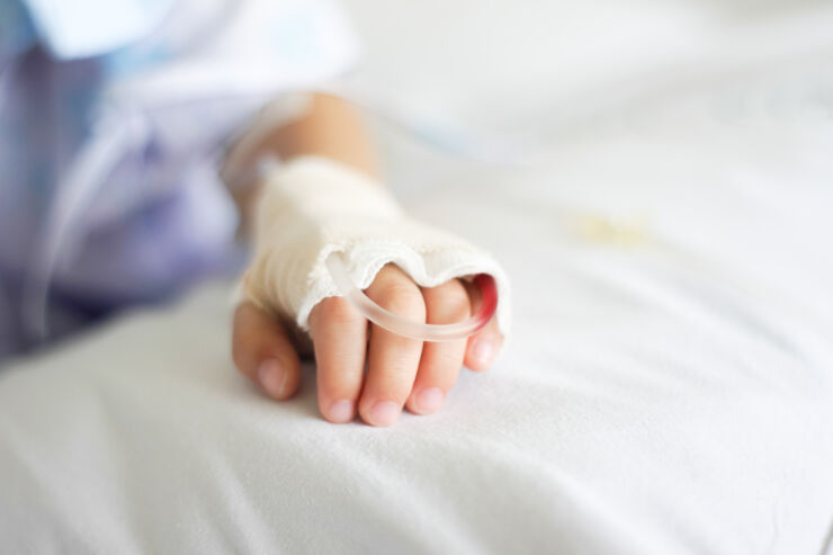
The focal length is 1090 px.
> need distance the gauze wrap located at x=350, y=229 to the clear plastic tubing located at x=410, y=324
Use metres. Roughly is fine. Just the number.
0.04
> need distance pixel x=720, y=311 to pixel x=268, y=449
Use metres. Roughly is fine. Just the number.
0.13
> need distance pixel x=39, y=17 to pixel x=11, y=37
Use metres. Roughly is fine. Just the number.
0.02
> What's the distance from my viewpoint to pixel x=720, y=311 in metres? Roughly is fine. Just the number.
0.30
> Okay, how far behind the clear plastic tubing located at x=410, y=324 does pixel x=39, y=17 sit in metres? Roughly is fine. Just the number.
0.09
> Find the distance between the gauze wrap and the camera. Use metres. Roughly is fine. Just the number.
0.28
